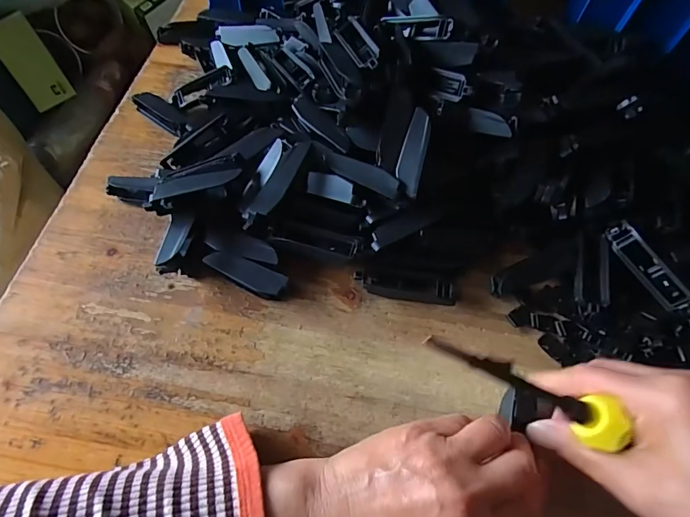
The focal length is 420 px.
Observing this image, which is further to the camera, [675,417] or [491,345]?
[491,345]

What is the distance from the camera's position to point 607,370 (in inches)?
8.97

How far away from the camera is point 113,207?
34.5 centimetres

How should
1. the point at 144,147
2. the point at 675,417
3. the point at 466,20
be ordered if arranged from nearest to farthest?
the point at 675,417
the point at 466,20
the point at 144,147

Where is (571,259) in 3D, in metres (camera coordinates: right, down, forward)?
(0.173, 0.001, 0.335)

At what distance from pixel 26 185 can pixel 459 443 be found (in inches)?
37.85

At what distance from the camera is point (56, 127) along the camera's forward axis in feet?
3.330

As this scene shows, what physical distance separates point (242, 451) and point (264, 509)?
3.5 centimetres

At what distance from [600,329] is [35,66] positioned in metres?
1.203

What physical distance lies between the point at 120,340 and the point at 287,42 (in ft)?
0.969

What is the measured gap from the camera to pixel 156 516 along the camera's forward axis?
0.649ft

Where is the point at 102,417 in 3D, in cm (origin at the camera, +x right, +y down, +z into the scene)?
(-16.1, 10.5, 26.2)

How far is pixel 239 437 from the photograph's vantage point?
0.233 metres

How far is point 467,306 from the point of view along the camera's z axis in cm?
32.3

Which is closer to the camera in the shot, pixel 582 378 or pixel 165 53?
pixel 582 378

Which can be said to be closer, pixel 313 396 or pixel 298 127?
pixel 313 396

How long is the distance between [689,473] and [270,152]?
297 mm

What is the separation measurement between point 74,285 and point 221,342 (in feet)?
0.423

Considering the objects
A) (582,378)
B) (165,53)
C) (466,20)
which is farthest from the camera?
(165,53)

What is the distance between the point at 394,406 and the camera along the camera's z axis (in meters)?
0.284

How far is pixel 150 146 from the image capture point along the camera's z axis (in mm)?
381

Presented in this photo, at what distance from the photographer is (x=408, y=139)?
0.312 meters

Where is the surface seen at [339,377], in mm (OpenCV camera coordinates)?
(-4, 83, 290)
